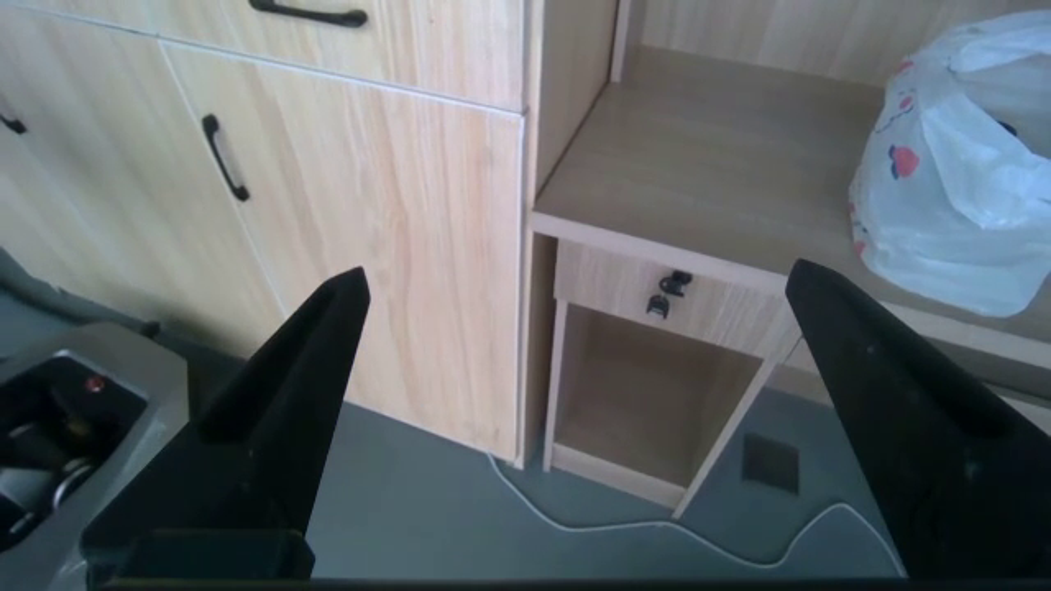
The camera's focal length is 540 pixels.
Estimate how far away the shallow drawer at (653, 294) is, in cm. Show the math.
Physical span ≈ 26.8 cm
Endpoints: (556, 267), (782, 330)
Span in the image = sqrt((782 - 556)^2 + (330 - 267)^2) = 235 px
Depth = focal length * physical span / span in the image = 540 * 26.8 / 235 = 61.6 cm
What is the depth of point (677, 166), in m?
0.65
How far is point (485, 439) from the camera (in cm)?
101.0
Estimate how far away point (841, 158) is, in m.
0.67
